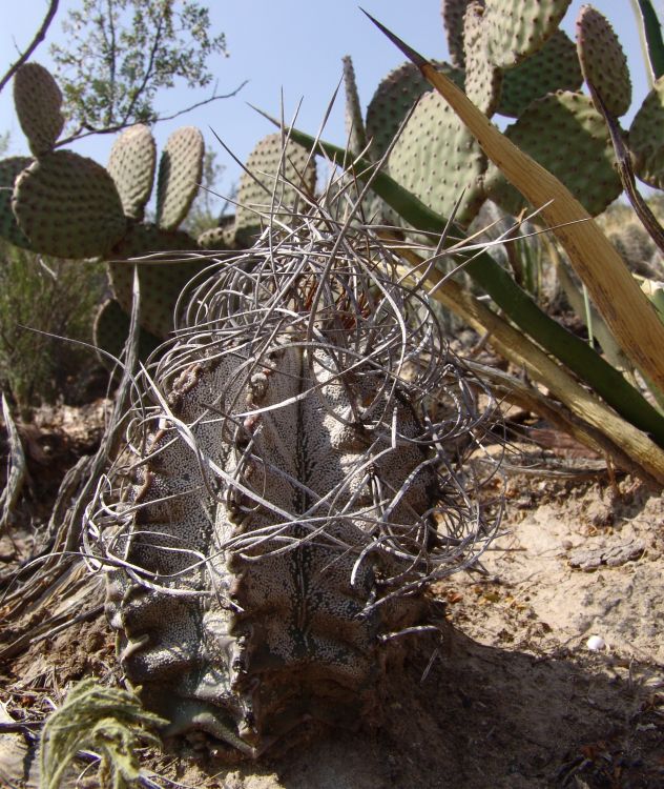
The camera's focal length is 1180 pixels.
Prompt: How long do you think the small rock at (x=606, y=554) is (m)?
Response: 0.045 m

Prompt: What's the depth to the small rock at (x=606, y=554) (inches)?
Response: 27.5 in

